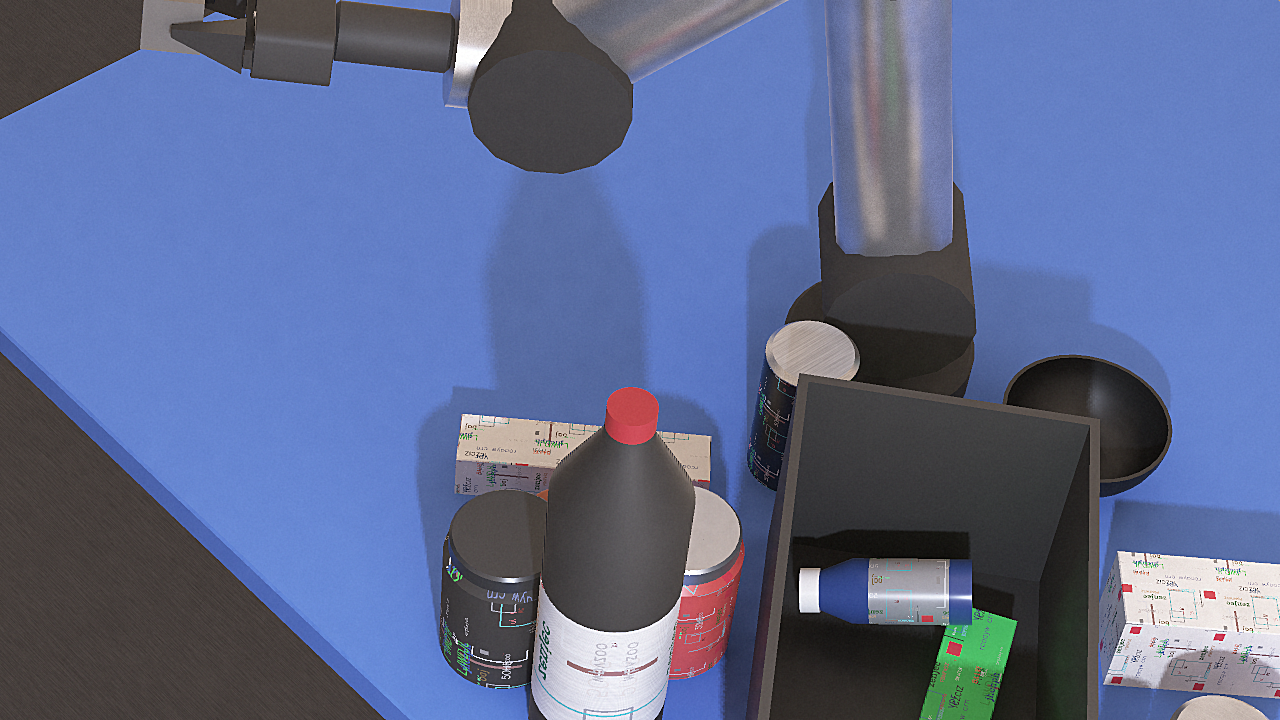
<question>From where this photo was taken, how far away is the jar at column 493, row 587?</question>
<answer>1.59 m</answer>
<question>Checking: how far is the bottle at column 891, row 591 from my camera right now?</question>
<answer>1.66 m</answer>
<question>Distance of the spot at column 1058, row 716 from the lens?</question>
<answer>1.59 m</answer>
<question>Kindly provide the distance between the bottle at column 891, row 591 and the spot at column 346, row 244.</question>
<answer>0.54 m</answer>
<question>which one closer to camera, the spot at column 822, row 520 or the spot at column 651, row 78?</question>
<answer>the spot at column 822, row 520</answer>
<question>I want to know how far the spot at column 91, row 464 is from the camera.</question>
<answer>2.91 m</answer>
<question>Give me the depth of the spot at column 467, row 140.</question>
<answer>2.04 m</answer>
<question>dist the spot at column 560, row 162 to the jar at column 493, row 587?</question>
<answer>0.30 m</answer>
